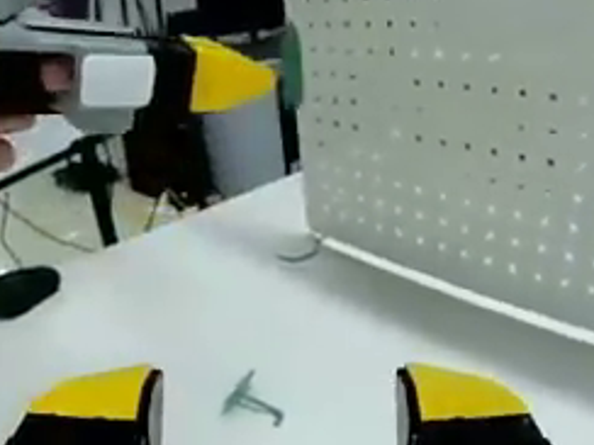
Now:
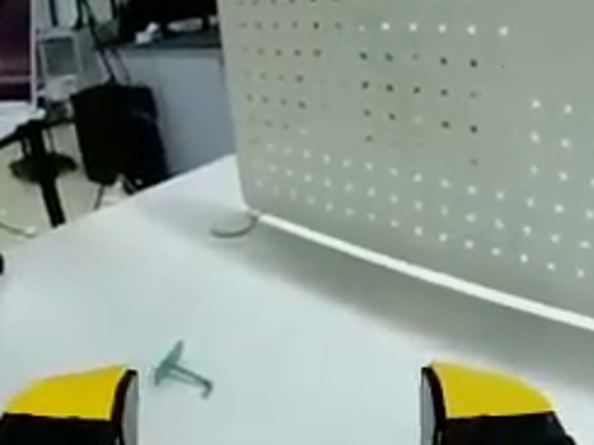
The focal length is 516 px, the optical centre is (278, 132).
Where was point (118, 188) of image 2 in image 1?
[165, 202]
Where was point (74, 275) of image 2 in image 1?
[133, 296]
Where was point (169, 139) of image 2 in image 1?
[217, 152]
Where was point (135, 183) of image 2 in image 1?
[181, 197]
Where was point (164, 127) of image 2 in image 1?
[212, 140]
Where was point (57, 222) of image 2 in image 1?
[111, 238]
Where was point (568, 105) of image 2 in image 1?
out of view
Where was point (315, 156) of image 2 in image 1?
[368, 179]
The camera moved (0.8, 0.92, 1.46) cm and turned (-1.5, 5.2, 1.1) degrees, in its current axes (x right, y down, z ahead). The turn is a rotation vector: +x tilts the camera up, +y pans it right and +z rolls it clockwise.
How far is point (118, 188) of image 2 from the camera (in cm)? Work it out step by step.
Match in image 1: (165, 202)
Lens distortion: too large to triangulate
Depth by eye ≈ 276.0 cm
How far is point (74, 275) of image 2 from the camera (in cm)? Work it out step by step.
Match in image 1: (133, 296)
Lens distortion: too large to triangulate
Depth by eye ≈ 51.8 cm
